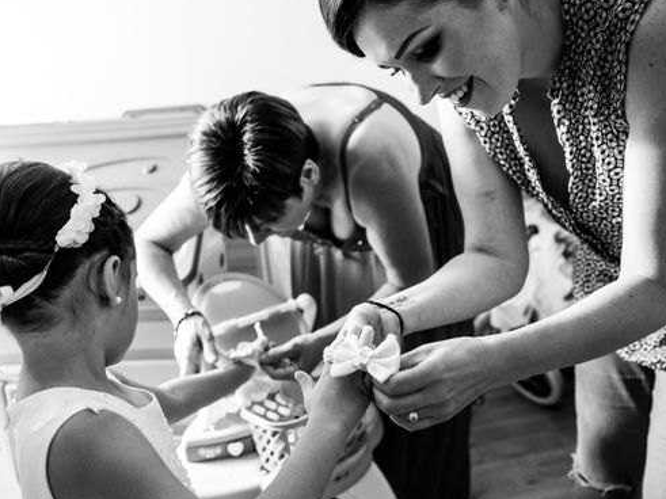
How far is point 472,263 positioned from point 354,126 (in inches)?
15.2

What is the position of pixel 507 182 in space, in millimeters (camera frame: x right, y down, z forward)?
(249, -95, 1106)

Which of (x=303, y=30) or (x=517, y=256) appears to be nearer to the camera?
(x=517, y=256)

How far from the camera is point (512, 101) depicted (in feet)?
3.27

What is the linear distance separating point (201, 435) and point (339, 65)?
133 centimetres

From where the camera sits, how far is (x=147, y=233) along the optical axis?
1.53 meters

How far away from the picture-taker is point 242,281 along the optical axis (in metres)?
1.43

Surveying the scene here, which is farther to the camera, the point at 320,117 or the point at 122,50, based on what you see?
the point at 122,50

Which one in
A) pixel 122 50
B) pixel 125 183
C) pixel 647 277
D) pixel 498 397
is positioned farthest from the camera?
pixel 498 397

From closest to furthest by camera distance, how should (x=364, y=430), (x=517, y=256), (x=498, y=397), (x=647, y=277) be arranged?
1. (x=647, y=277)
2. (x=517, y=256)
3. (x=364, y=430)
4. (x=498, y=397)

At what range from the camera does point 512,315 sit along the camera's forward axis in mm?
2376

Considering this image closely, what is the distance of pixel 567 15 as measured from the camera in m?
0.89

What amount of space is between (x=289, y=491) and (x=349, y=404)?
0.44 ft

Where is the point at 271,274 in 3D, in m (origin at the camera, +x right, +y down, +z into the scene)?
(-0.14, 0.06, 1.73)

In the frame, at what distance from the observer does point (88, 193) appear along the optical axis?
835 millimetres

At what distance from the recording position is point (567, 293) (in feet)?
7.34

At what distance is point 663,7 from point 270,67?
5.08ft

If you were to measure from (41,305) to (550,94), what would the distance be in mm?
640

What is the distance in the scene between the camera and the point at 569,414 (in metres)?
2.47

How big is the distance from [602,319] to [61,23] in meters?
1.78

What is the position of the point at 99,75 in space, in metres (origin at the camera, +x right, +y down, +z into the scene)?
(-0.66, -0.49, 2.17)

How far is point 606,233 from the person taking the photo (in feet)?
3.35

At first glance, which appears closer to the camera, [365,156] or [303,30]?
[365,156]
